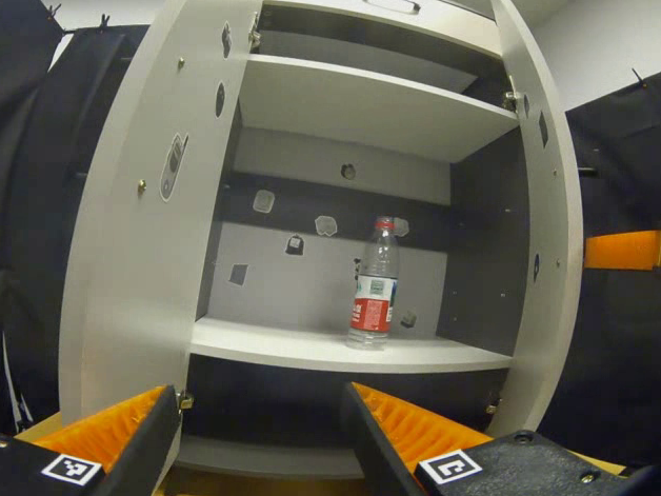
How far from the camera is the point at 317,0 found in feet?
1.45

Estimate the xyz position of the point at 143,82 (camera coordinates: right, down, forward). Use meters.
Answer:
(-0.093, -0.097, 0.134)

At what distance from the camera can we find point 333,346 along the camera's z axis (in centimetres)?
51.9

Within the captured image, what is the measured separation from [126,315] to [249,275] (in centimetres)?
50.7

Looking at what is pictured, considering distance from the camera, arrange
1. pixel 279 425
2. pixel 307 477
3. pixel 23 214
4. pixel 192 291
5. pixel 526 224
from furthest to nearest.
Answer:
pixel 23 214
pixel 279 425
pixel 526 224
pixel 307 477
pixel 192 291

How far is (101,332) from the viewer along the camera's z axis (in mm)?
133

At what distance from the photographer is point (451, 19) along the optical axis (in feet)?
1.61

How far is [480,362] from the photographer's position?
45.5 centimetres

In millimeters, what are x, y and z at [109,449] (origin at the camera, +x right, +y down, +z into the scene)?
(-68, 81, 76)

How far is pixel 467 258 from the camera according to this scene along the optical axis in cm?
66.7

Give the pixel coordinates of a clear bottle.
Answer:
(372, 284)

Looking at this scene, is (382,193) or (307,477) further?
(382,193)

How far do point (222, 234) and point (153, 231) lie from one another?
479mm

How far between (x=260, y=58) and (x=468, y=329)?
655mm

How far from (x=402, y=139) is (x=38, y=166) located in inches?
39.08

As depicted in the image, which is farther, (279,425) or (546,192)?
(279,425)

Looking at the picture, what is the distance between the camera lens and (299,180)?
0.70 m

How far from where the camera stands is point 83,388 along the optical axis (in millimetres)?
113
